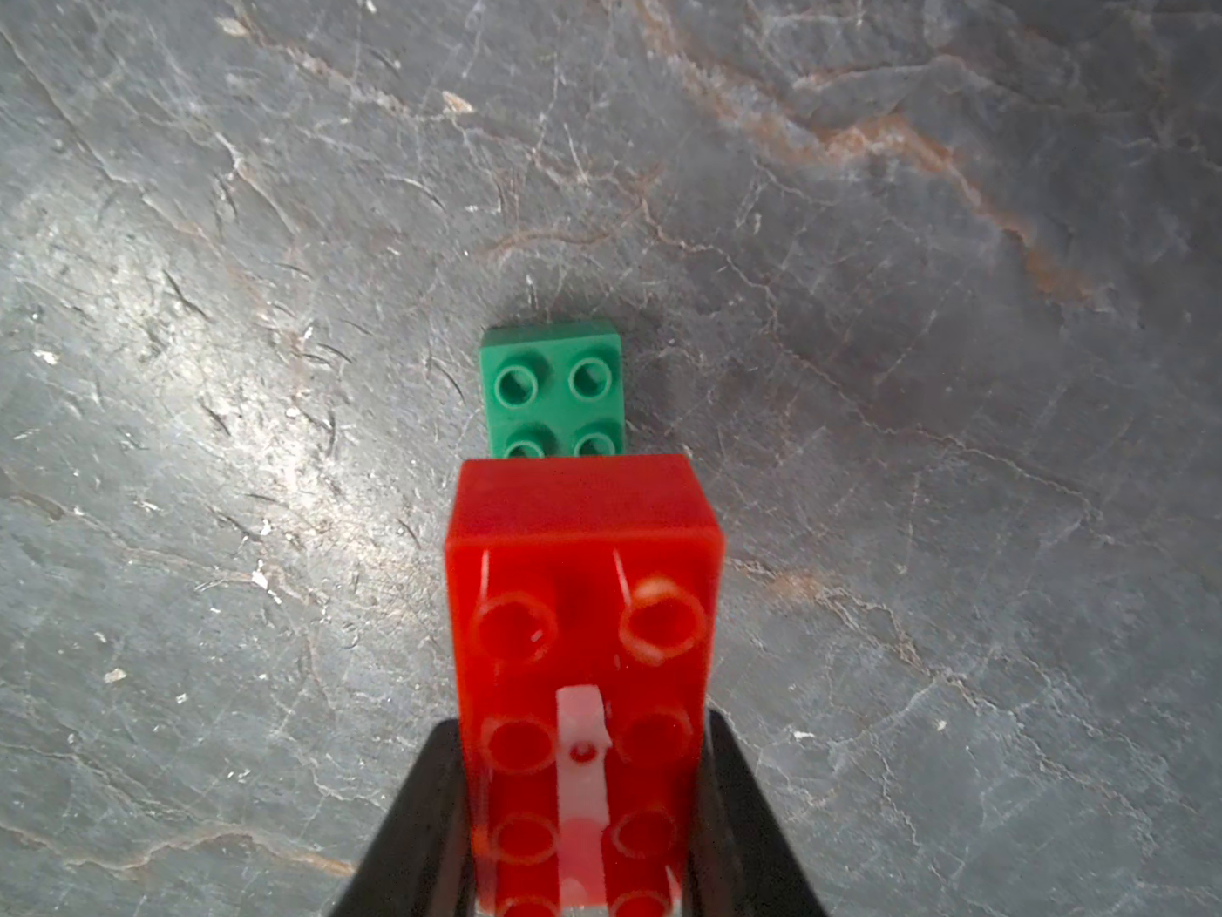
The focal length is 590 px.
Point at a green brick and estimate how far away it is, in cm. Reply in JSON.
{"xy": [551, 372], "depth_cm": 12.9}
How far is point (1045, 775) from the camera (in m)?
0.21
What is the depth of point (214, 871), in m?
0.20
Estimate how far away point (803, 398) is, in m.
0.16
